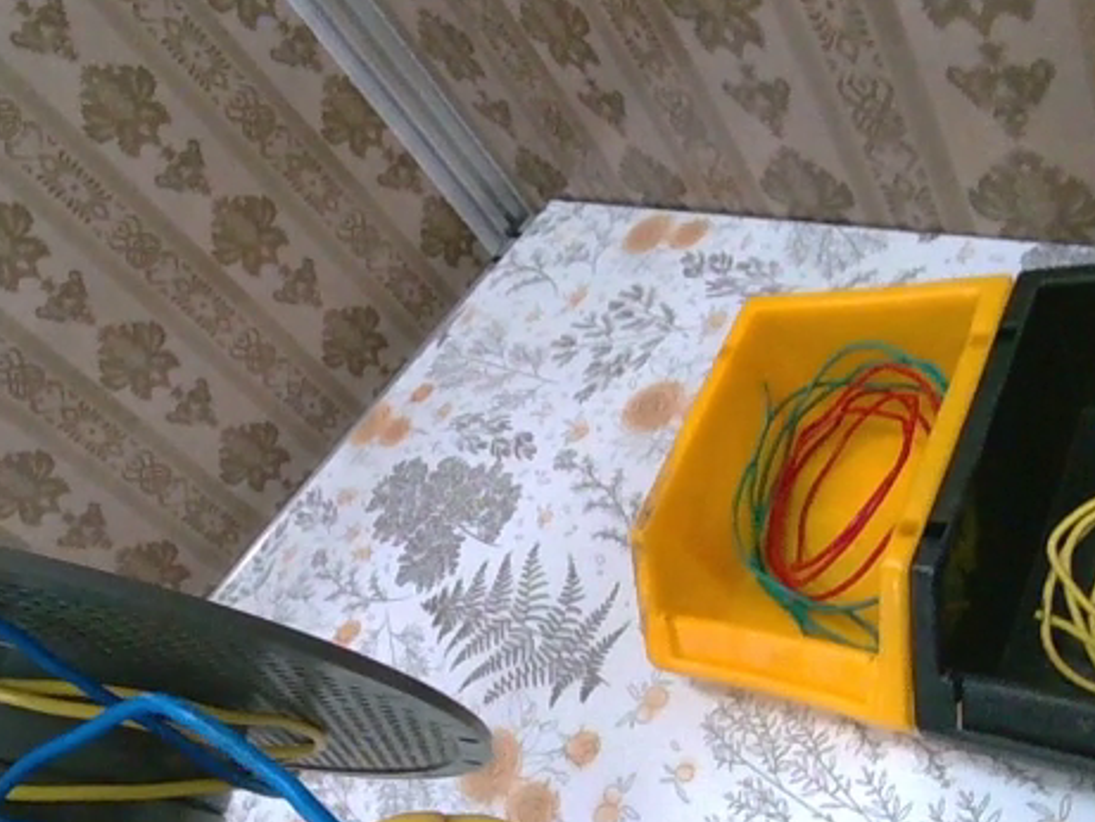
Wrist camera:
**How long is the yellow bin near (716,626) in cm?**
18.2 cm

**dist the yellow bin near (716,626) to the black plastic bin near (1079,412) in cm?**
17.9 cm

